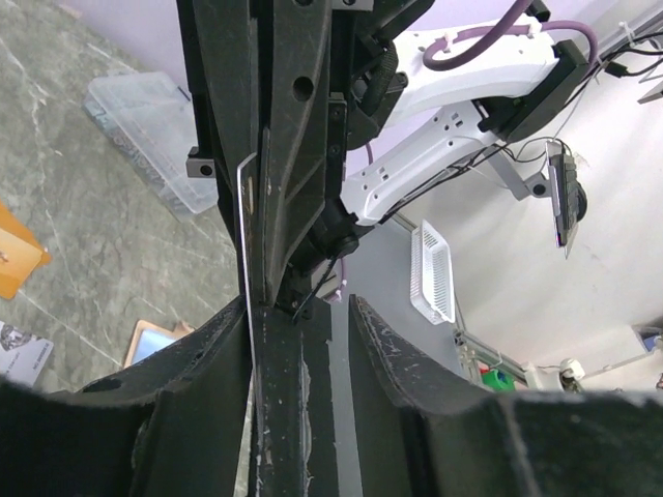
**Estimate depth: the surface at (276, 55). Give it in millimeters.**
163

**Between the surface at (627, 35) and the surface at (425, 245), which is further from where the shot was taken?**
surface at (425, 245)

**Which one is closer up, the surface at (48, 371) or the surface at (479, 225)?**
surface at (48, 371)

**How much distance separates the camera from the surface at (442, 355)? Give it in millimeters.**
889

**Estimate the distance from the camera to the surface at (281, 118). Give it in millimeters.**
164

